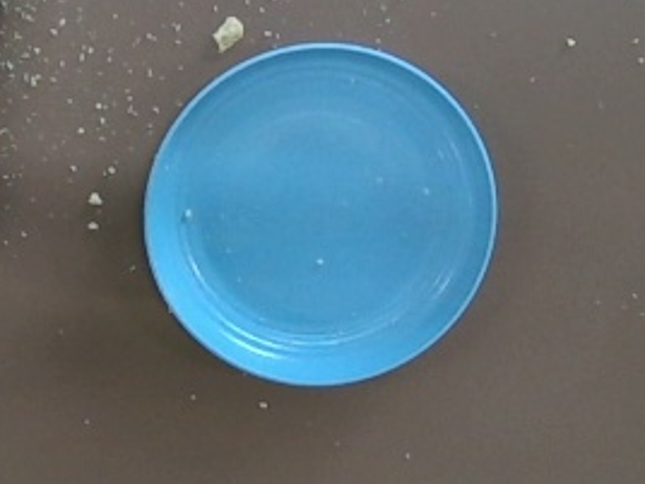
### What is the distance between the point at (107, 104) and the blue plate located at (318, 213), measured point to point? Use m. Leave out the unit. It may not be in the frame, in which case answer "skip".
0.137

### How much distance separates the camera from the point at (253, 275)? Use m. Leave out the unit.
0.549

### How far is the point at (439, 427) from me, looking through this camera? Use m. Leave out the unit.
0.595

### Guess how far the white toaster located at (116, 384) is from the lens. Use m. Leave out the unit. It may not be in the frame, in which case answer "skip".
skip

